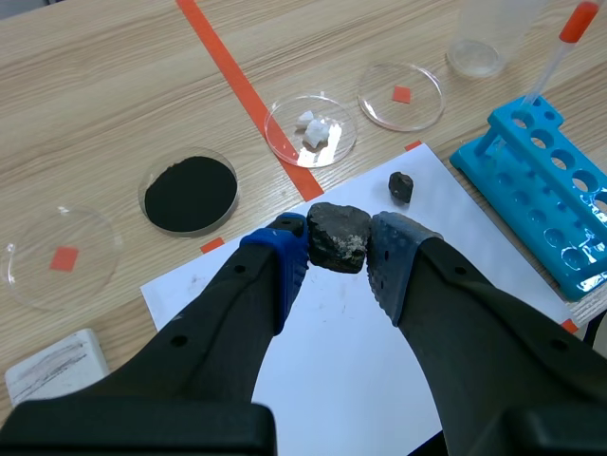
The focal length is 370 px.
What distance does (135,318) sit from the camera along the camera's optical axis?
29.7 cm

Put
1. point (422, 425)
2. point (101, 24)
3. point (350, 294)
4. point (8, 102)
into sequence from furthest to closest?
point (101, 24) > point (8, 102) > point (350, 294) > point (422, 425)

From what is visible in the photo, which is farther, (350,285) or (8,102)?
(8,102)

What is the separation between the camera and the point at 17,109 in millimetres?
383

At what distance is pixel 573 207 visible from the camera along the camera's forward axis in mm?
271

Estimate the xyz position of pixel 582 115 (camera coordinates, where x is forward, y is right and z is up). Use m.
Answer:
(0.395, 0.295, 0.128)

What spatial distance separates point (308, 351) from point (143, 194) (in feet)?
0.674

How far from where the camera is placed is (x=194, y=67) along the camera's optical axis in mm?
411

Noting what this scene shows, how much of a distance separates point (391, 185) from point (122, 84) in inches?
12.03

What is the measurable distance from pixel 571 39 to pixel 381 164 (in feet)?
0.554

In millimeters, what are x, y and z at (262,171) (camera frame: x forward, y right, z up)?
(358, -43, 61)

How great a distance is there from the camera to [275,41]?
431mm

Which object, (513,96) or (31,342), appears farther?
(513,96)

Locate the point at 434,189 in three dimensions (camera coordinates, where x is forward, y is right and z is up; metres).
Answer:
(0.354, 0.121, 0.043)

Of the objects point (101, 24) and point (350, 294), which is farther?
point (101, 24)

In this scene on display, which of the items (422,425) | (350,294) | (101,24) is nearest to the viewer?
(422,425)

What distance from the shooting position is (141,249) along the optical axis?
32.2 centimetres

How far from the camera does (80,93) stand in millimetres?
393

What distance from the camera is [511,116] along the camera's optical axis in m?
0.301

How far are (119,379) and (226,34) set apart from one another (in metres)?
0.453

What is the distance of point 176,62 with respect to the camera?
0.414m

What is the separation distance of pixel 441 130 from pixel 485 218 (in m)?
0.105

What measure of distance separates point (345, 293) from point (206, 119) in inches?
8.92
